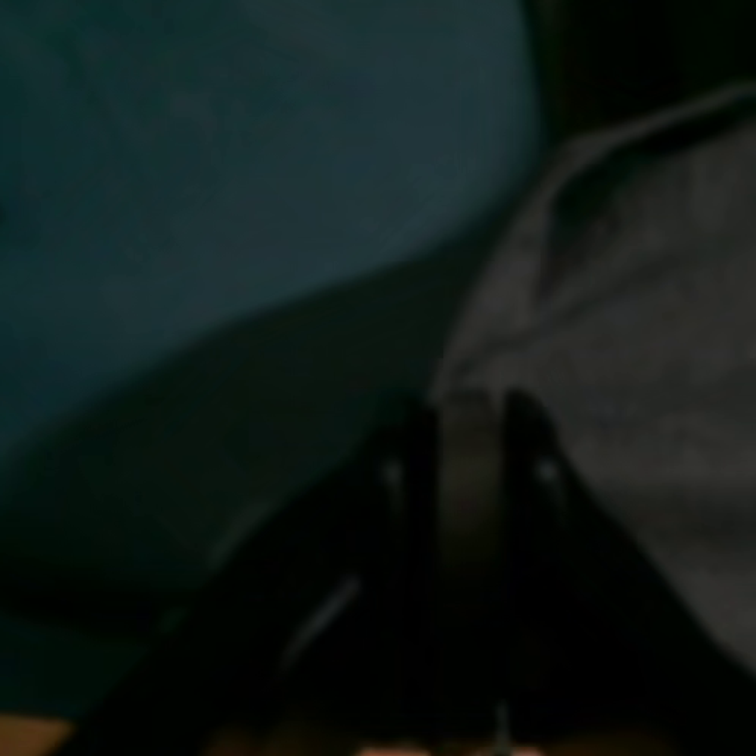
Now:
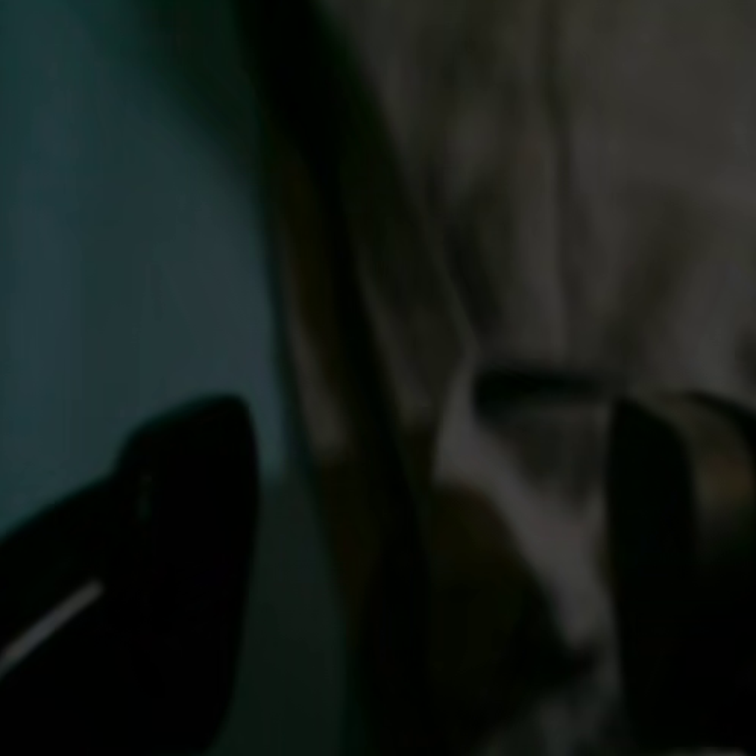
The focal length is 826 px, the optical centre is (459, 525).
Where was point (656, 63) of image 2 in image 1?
out of view
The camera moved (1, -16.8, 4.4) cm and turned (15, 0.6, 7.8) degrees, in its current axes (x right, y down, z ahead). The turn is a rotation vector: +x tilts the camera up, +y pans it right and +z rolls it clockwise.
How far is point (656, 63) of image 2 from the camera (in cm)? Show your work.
In image 1: out of view, so can't triangulate
Estimated depth ≈ 18.2 cm
